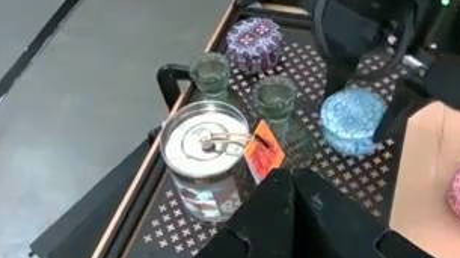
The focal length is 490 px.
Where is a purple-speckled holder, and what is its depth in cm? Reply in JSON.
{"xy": [254, 39], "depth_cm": 54.1}
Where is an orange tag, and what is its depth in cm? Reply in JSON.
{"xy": [263, 151], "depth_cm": 40.8}
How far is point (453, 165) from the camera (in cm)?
61.1
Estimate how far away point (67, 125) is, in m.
1.825
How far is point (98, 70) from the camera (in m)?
2.004
